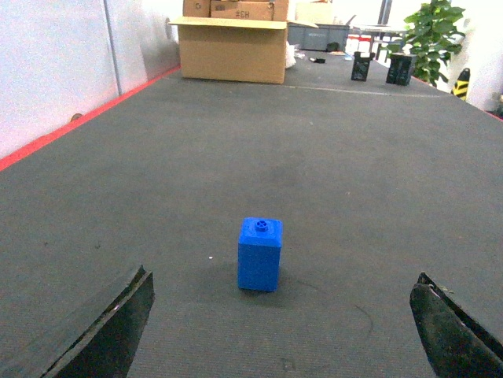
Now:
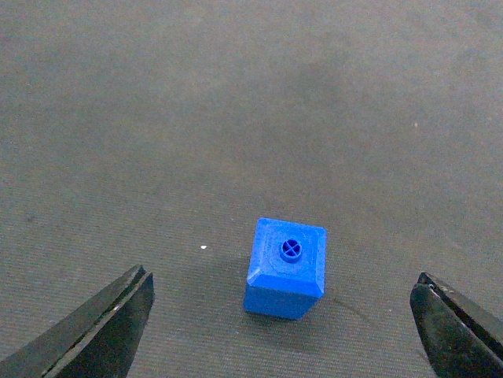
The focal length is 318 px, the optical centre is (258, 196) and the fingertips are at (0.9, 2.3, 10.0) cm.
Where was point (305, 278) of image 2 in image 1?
[270, 237]
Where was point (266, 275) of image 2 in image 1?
[249, 237]
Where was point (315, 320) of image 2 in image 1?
[286, 292]
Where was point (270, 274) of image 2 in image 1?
[251, 236]
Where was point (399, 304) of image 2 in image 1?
[341, 282]
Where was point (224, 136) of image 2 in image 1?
[222, 203]
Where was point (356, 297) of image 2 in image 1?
[312, 279]
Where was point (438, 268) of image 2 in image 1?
[367, 264]
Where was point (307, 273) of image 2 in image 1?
[271, 235]
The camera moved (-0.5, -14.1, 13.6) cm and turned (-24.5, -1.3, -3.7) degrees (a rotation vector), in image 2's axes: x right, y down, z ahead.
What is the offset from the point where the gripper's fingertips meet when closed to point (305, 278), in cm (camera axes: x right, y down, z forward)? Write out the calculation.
Match in image 1: (270, 237)
Lens distortion: small
Corrected for the turn = (270, 237) rotated by (24.5, 1.3, 3.7) degrees = (280, 99)
Shift in y = 99 − 278 = -179 px
Pixels from centre = 99 − 196 = -97 px
Depth = (focal length × move down − pixels from centre × move ahead) / shift = (318 × (-14.1) − (-97) × 13.6) / (-179) = (-4483.8 − (-1319.2)) / (-179) = -3164.6 / (-179) = 17.7 cm
Right of the camera = (x − centre x) × depth / focal length = (305 − 258) × 17.7 / 318 = 2.6 cm
Down from the camera = (y − centre y) × depth / focal length = (278 − 196) × 17.7 / 318 = 4.6 cm
From the fingertips = (right, down, depth) − fingertips = (2.6, 4.6, 17.7) − (0.9, 2.3, 10.0) = (1.7, 2.3, 7.7) cm
If I closed now, would that point be between the fingertips? no
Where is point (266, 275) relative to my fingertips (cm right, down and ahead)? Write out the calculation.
Match in image 1: (249, 237)
Lens distortion: small
Corrected for the turn = (249, 237) rotated by (24.5, 1.3, 3.7) degrees = (258, 97)
Shift in y = 97 − 275 = -178 px
Pixels from centre = 97 − 196 = -99 px
Depth = (focal length × move down − pixels from centre × move ahead) / shift = (318 × (-14.1) − (-99) × 13.6) / (-178) = (-4483.8 − (-1346.4)) / (-178) = -3137.4 / (-178) = 17.6 cm
Right of the camera = (x − centre x) × depth / focal length = (266 − 258) × 17.6 / 318 = 0.4 cm
Down from the camera = (y − centre y) × depth / focal length = (275 − 196) × 17.6 / 318 = 4.4 cm
From the fingertips = (right, down, depth) − fingertips = (0.4, 4.4, 17.6) − (0.9, 2.3, 10.0) = (-0.5, 2.1, 7.6) cm
If I closed now, would that point be between the fingertips? no
